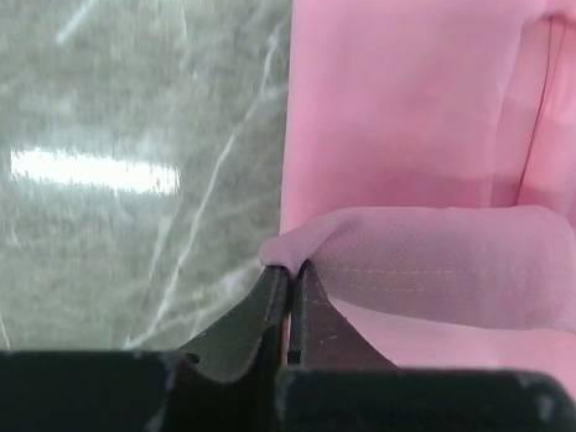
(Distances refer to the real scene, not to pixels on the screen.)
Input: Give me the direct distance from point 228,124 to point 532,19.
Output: Approx. 138 mm
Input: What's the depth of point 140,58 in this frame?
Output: Approx. 202 mm
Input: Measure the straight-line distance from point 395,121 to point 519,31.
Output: Approx. 65 mm
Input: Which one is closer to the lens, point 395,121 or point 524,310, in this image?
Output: Point 524,310
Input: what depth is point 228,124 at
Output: Approx. 215 mm
